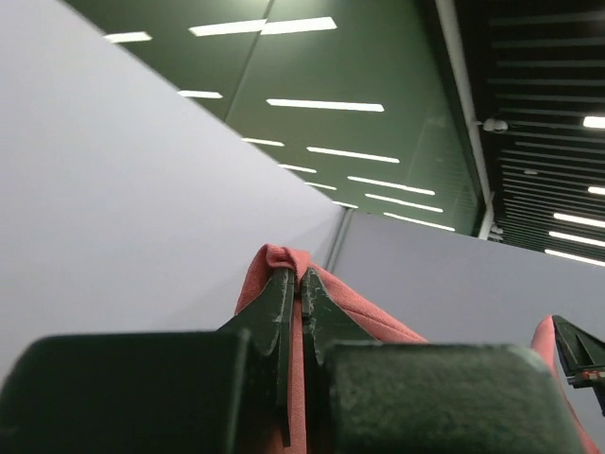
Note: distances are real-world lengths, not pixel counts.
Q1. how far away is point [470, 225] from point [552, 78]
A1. 199.6 cm.

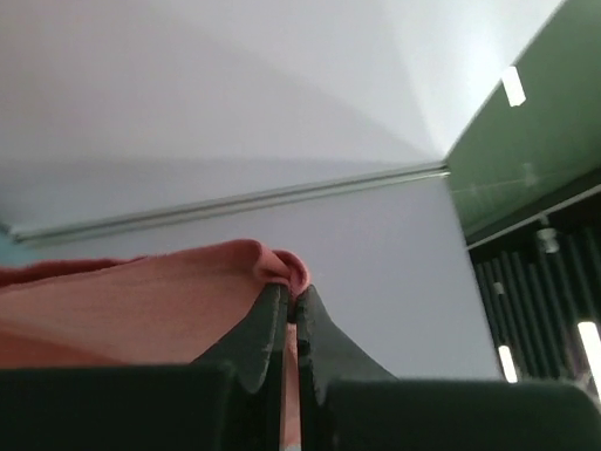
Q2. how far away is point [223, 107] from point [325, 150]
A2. 27.2 cm.

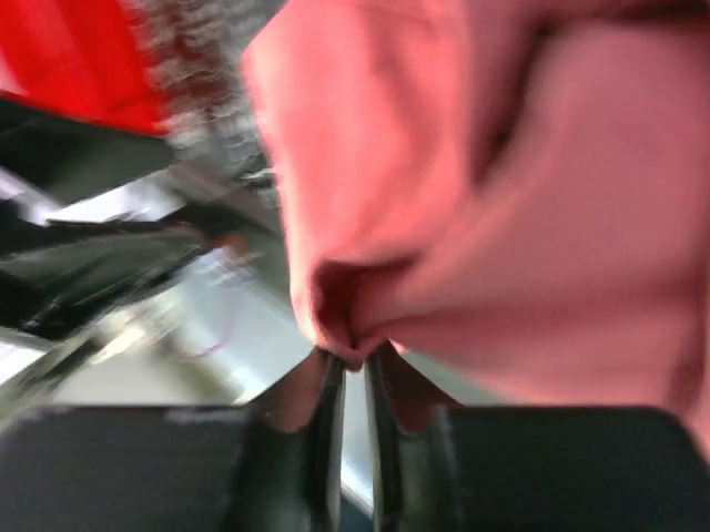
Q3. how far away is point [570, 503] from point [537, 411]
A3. 0.7 cm.

